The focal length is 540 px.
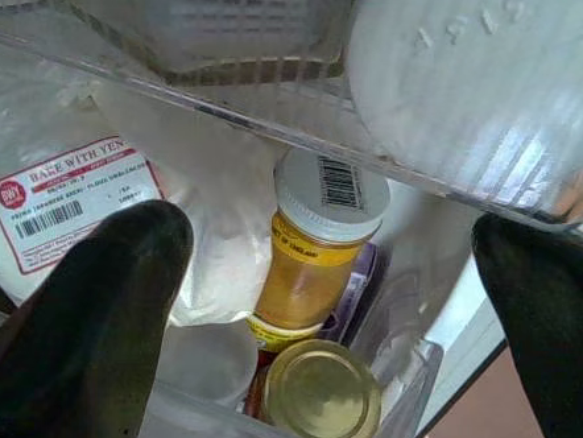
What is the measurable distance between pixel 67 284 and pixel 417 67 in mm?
53

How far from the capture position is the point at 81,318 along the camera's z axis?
0.064 meters

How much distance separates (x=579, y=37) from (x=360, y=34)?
0.026 metres

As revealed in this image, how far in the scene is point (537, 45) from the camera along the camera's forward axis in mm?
63

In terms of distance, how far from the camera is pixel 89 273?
0.070 meters

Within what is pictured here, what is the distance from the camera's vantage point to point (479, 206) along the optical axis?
0.274 ft

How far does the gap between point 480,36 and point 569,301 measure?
39 mm

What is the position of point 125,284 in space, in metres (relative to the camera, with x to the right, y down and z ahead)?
(-0.022, 0.009, 0.073)

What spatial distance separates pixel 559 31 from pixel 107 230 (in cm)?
6.8

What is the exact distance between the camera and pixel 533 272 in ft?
0.273

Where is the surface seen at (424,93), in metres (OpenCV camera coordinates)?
(0.018, -0.017, 0.071)

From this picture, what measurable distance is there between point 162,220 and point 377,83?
44 mm

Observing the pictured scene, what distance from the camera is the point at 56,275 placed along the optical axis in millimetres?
71

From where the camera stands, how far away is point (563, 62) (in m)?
0.064

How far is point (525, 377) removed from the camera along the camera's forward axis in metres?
0.085

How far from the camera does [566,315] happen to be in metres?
0.075

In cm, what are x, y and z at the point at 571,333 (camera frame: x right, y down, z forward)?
(3.8, 1.5, 7.4)

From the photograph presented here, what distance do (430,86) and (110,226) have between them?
0.053m
